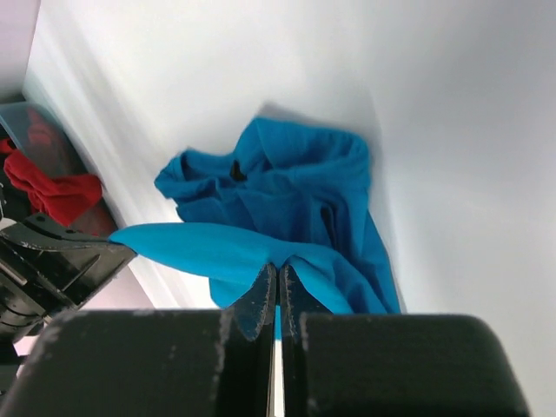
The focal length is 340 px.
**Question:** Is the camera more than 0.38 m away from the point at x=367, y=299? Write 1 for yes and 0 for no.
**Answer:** 0

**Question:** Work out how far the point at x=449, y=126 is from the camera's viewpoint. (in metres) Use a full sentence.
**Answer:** The estimated depth of the point at x=449, y=126 from the camera is 0.154 m.

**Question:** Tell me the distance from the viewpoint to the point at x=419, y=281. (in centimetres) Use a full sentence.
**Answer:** The point at x=419, y=281 has a depth from the camera of 21.9 cm.

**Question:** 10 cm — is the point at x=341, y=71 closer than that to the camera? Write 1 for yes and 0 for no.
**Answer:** 0

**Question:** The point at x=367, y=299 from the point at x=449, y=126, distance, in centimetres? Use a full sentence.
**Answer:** The real-world distance between the point at x=367, y=299 and the point at x=449, y=126 is approximately 12.4 cm.

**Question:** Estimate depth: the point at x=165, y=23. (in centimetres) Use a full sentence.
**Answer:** The point at x=165, y=23 lies at roughly 24.6 cm from the camera.

